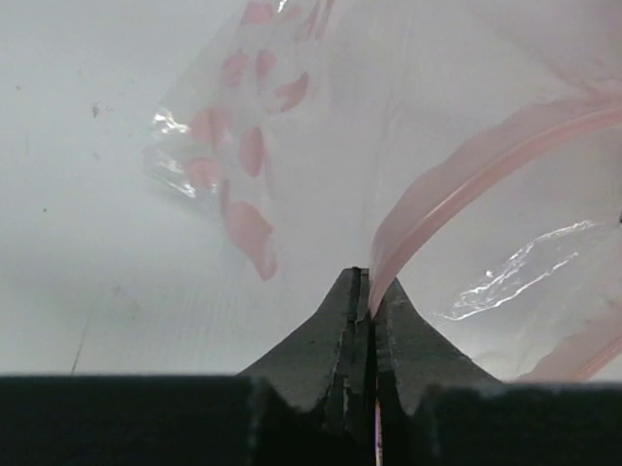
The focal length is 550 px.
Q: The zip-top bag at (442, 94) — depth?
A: 424 millimeters
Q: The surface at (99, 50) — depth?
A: 490 millimeters
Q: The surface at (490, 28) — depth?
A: 431 millimeters
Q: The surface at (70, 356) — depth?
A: 421 millimeters
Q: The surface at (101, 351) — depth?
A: 418 millimeters
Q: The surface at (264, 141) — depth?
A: 434 millimeters
